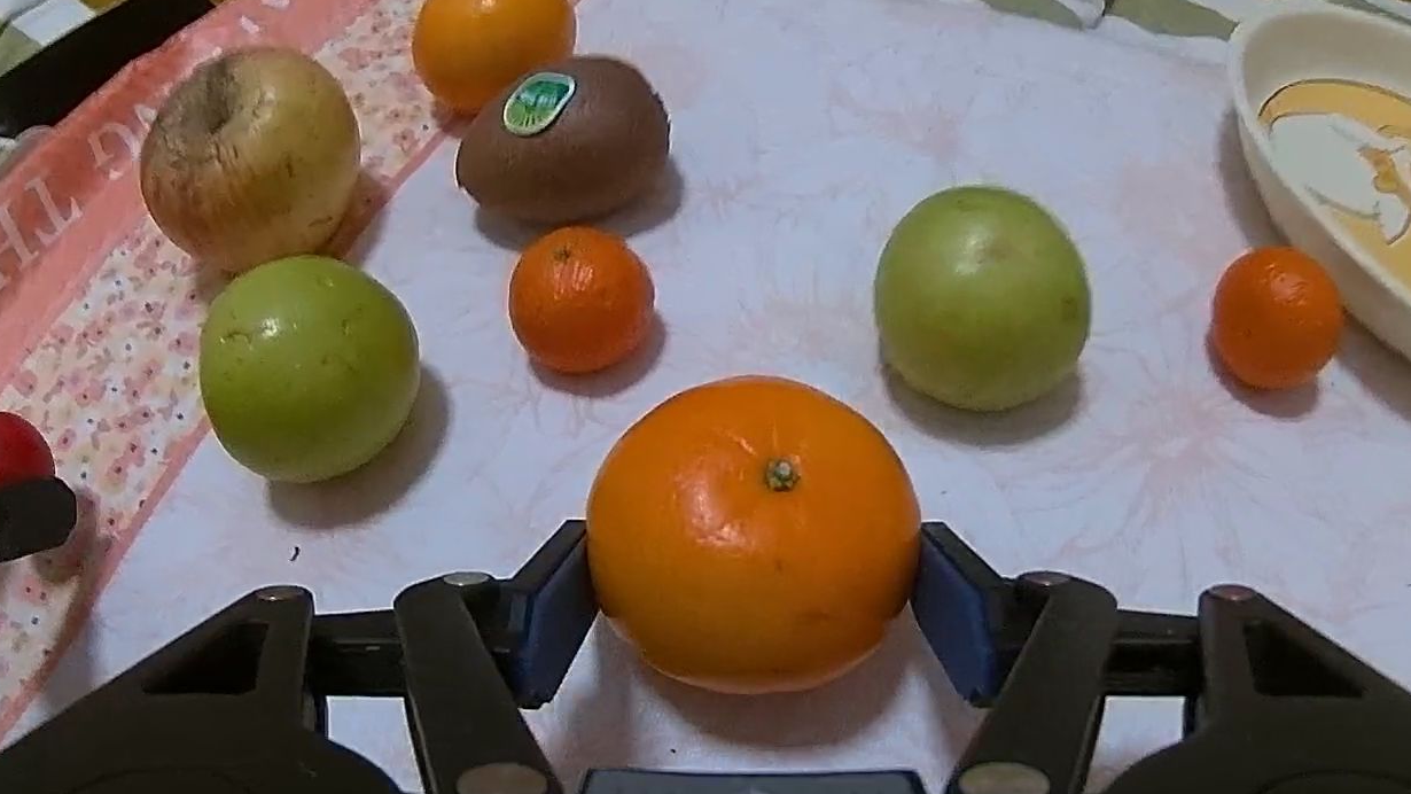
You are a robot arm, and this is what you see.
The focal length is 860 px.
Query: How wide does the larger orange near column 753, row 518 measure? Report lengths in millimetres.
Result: 50 mm
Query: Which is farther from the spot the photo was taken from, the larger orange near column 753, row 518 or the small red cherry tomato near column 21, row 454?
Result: the small red cherry tomato
